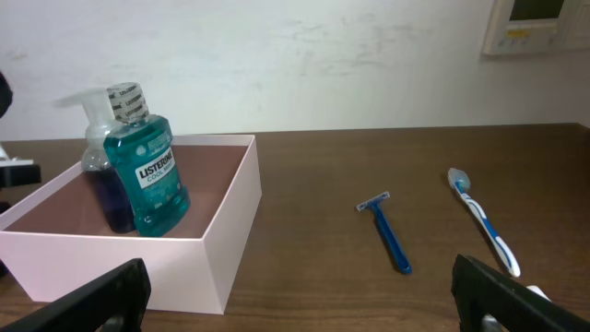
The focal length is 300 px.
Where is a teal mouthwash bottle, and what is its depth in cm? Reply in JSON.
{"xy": [138, 148], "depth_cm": 30.2}
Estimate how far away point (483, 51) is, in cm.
54.4
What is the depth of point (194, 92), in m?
0.598
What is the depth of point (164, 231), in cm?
36.0
